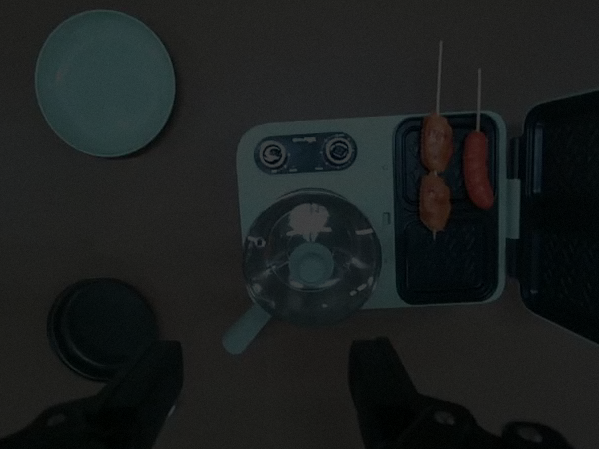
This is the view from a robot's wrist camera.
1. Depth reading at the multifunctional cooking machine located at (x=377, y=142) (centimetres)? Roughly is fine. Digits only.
51
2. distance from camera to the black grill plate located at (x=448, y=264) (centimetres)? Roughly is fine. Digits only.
53
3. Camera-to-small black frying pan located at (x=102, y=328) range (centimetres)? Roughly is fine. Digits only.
61
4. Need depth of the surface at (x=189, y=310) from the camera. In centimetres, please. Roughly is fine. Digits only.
60
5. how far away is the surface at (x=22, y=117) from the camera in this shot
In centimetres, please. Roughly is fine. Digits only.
57
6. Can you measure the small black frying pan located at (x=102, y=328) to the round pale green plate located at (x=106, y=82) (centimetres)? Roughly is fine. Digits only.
37
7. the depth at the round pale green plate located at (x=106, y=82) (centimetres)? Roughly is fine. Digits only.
55
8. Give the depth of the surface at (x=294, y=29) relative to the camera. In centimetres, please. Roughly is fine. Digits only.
55
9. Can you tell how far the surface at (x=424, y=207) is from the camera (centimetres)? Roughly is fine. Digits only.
51
